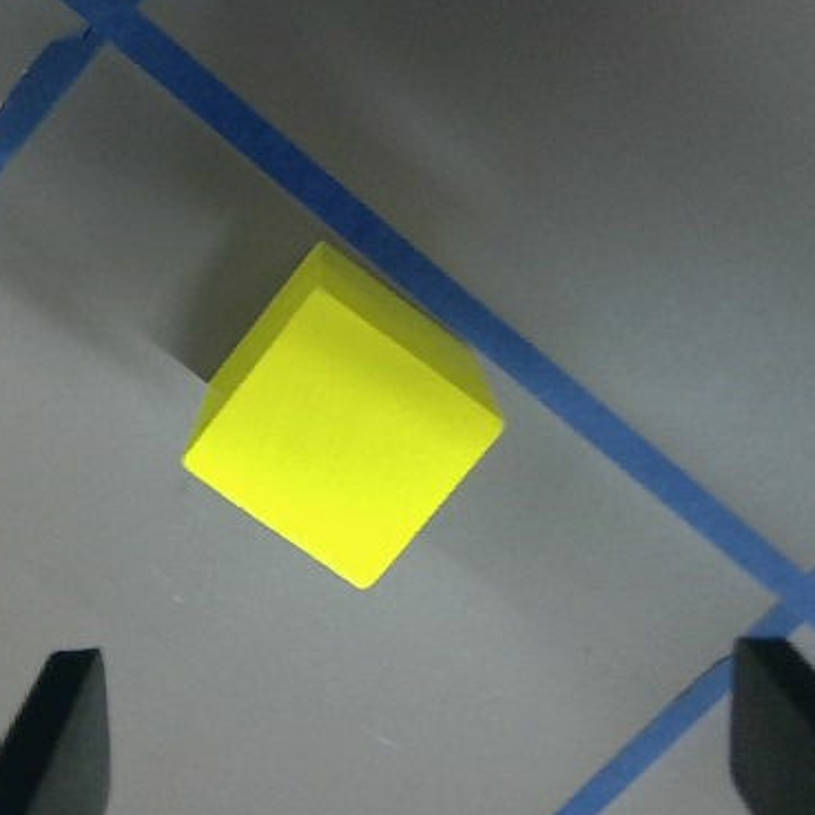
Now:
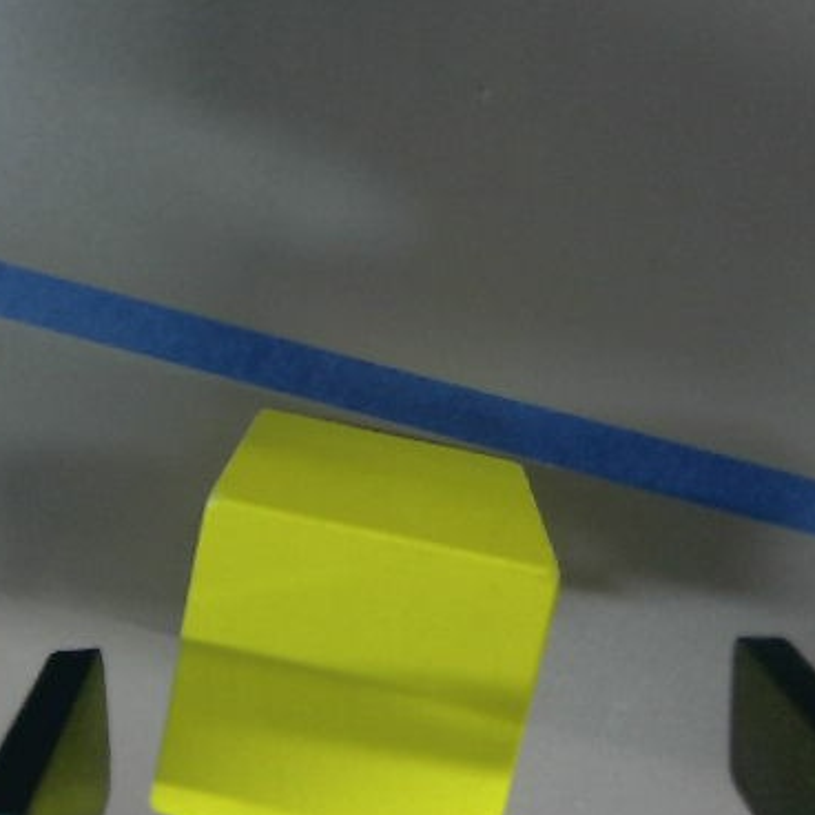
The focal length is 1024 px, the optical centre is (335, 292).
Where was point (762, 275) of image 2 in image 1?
[749, 217]
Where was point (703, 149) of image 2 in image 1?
[738, 104]
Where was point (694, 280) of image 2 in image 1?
[696, 206]
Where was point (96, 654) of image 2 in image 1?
on the gripper
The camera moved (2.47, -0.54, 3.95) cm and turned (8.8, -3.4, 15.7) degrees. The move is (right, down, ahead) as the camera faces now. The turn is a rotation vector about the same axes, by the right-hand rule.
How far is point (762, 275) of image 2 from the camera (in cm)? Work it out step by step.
In image 1: (749, 217)
Lens distortion: small
With the camera's turn undone = (749, 217) rotated by (-8.8, 3.4, -15.7) degrees = (802, 253)
Disparity in x = 802 - 762 = 40 px
Pixels from centre = 802 - 335 = 467 px
Depth = (focal length * move right - pixels from centre * move ahead) / disparity = (1024 * 2.47 - 467 * 3.95) / 40 = (2529.28 - 1844.65) / 40 = 684.63 / 40 = 17.1 cm
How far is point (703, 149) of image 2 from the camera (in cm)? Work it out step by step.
In image 1: (738, 104)
Lens distortion: small
With the camera's turn undone = (738, 104) rotated by (-8.8, 3.4, -15.7) degrees = (753, 149)
Disparity in x = 753 - 703 = 50 px
Pixels from centre = 753 - 335 = 418 px
Depth = (focal length * move right - pixels from centre * move ahead) / disparity = (1024 * 2.47 - 418 * 3.95) / 50 = (2529.28 - 1651.1) / 50 = 878.18 / 50 = 17.6 cm
